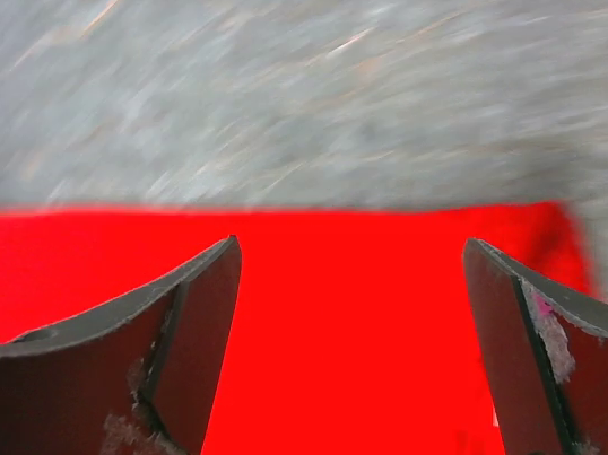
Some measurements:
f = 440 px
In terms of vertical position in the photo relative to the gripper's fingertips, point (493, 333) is further down.
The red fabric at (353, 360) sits 18.3 cm from the gripper's fingertips.
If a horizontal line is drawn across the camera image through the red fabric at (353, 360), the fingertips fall above it.
